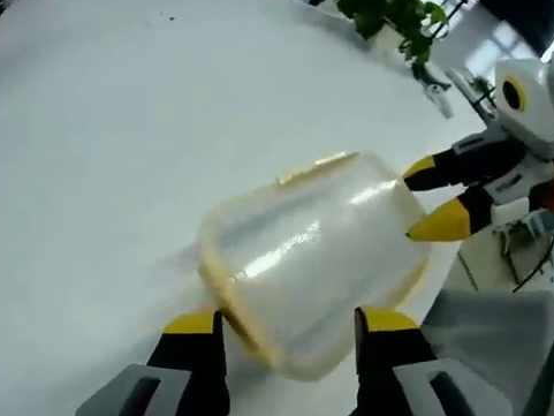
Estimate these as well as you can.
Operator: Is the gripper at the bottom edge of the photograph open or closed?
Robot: The gripper is open, with a clear gap between its two fingers.
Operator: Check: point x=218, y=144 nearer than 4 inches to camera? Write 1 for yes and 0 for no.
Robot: 0
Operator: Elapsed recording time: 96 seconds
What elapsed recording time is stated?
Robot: 96 seconds
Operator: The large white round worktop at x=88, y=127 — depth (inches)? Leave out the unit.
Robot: 7
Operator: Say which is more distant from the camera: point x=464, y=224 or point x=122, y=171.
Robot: point x=122, y=171
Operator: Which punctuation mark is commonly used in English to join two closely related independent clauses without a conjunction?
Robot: The semicolon
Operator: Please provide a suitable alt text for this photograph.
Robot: Robotic grippers with yellow and black fingers surround a translucent container on a white table, with a green plant in the background.
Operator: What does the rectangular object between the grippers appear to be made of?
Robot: It appears to be made of translucent plastic.
